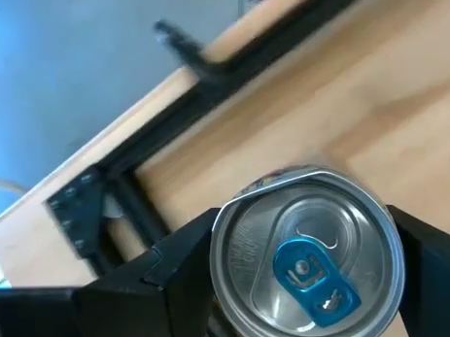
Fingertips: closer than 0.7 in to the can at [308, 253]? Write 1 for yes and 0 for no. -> 0
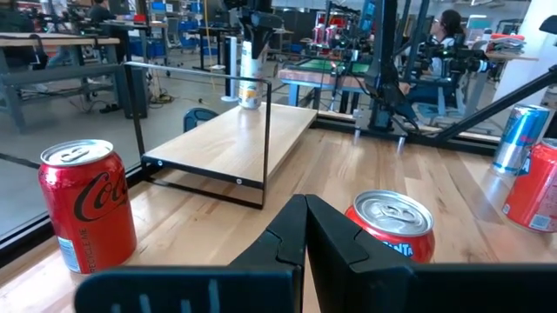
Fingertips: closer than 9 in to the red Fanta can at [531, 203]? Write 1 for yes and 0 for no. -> 0
